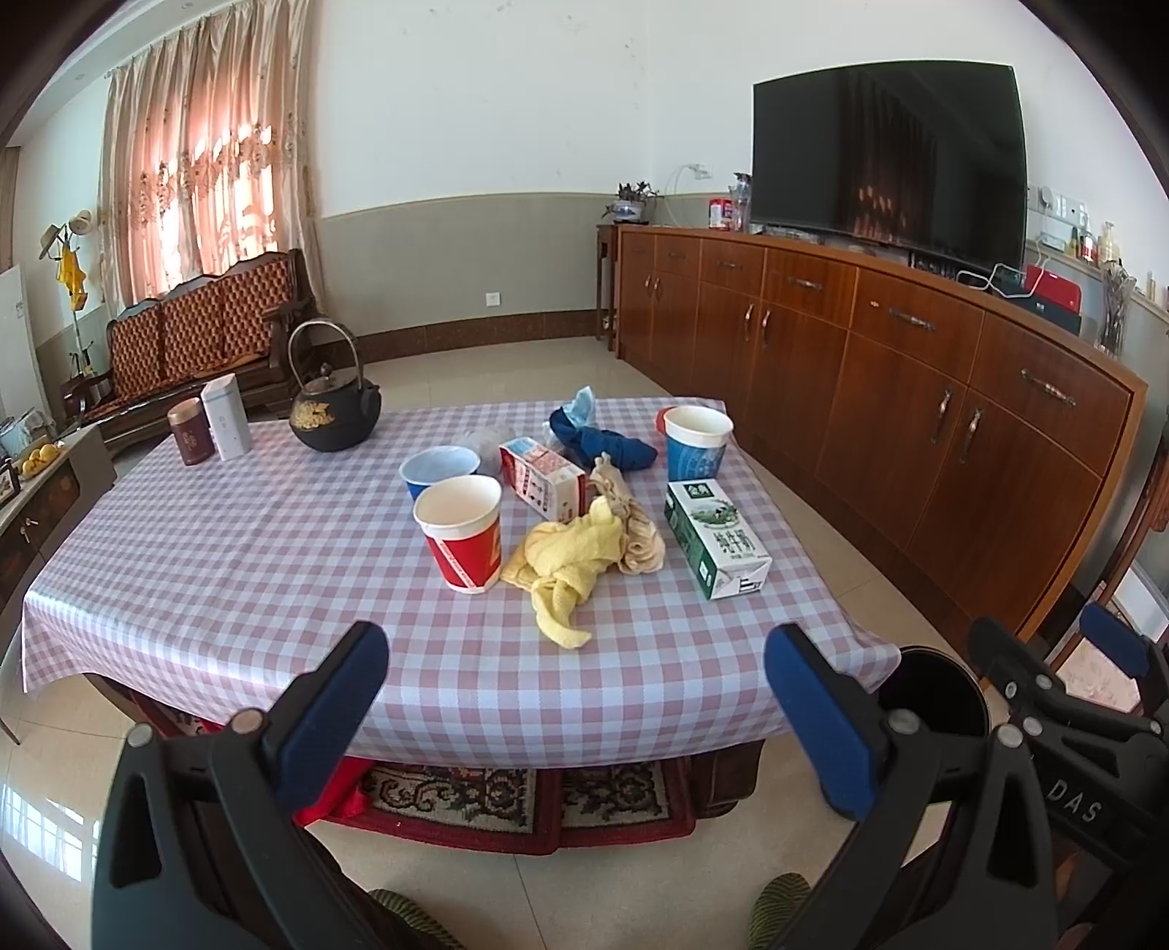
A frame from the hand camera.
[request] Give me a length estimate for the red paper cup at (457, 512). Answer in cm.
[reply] Approx. 9.7 centimeters
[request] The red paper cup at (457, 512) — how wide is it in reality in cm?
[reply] Approx. 6.0 centimeters
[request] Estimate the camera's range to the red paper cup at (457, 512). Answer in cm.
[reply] Approx. 34.7 centimeters
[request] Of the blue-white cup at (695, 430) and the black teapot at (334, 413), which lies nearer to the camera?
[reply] The blue-white cup
